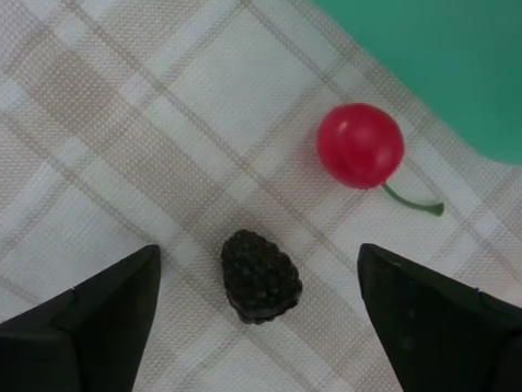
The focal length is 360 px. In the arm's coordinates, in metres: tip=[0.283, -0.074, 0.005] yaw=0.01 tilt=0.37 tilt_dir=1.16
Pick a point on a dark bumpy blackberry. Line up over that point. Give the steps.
Dark bumpy blackberry: pixel (262, 276)
Going straight down, the gripper lands at: (250, 260)
Offset right in the picture: about 0.001 m
Offset up in the picture: about -0.003 m
Picture right, in the arm's axes = (cos(yaw), sin(yaw)) = (cos(0.01), sin(0.01)) = (1.000, 0.010)
Picture up, in the arm's axes = (-sin(yaw), cos(yaw)) = (-0.010, 1.000)
Move = offset right * picture right + offset up * picture up = 0.001 * (1.000, 0.010) + (-0.003) * (-0.010, 1.000) = (0.001, -0.003) m
Target = tip + move = (0.283, -0.074) + (0.001, -0.003) = (0.284, -0.077) m
Distance to move = sqrt(0.001^2 + (-0.003)^2) = 0.003 m
Already lined up (within 0.02 m)? 0.003 < 0.02, so yes
